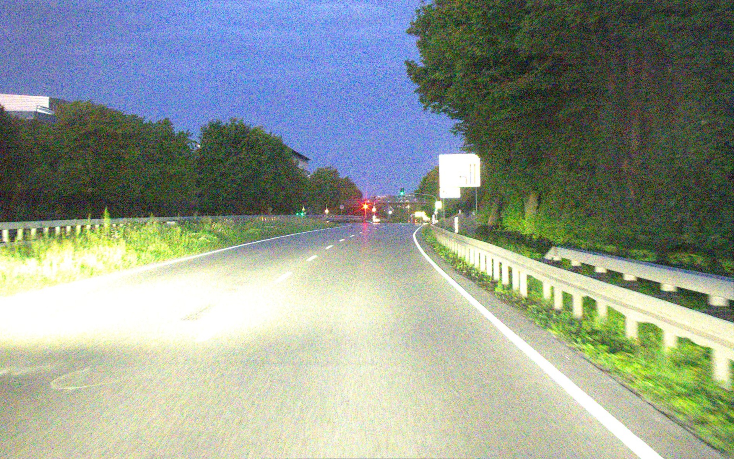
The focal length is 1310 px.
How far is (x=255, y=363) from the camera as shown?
12604mm

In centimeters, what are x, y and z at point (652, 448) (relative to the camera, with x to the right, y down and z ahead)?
(181, 140, 823)

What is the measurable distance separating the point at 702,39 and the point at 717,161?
6.13 feet

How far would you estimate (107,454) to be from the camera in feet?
26.1

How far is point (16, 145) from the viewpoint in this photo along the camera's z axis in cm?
6536

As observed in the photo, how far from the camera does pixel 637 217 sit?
23.8m

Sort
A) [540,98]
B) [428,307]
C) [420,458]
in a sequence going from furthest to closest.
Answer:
[540,98] > [428,307] > [420,458]

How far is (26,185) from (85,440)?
69218 millimetres

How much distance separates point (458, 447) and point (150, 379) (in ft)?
13.0

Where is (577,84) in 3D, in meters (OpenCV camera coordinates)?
(4.73, -3.10, 29.14)

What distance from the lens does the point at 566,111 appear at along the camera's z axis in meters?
31.6

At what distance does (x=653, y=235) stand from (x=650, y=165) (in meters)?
2.75

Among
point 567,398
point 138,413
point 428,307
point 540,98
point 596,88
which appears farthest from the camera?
point 540,98

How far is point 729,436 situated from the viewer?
8.96m

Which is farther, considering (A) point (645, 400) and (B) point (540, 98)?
(B) point (540, 98)

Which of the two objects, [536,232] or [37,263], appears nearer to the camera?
[37,263]

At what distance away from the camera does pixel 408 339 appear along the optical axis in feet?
49.3

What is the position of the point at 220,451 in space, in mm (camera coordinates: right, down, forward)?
(-896, 1393, 8114)

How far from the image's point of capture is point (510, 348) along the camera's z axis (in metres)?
14.1

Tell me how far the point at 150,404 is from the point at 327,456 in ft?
8.09

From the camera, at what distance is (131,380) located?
11.3 m

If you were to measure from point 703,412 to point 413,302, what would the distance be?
1117 cm
